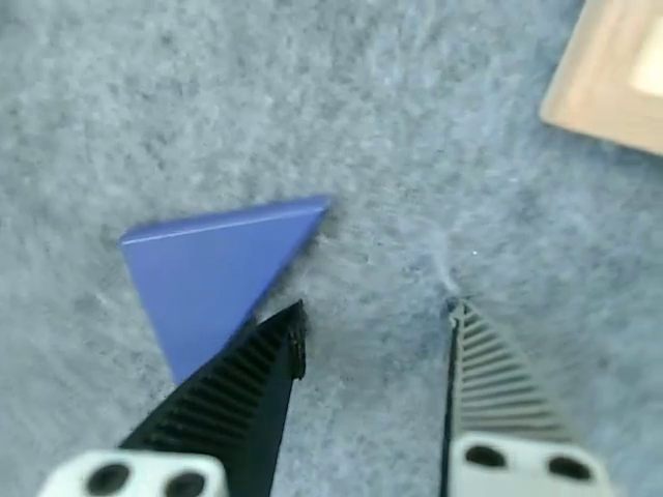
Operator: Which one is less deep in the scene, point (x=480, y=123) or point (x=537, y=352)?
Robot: point (x=480, y=123)
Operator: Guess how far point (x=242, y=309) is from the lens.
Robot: roughly 4.3 inches
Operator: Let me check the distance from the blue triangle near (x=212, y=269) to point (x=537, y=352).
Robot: roughly 3.4 inches
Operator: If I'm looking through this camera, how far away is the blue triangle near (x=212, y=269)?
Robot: roughly 4.2 inches
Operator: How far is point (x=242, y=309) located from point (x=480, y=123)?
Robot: roughly 2.6 inches
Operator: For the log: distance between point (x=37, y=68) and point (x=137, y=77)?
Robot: roughly 0.8 inches
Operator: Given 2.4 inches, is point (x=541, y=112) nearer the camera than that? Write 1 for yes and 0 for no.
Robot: 0
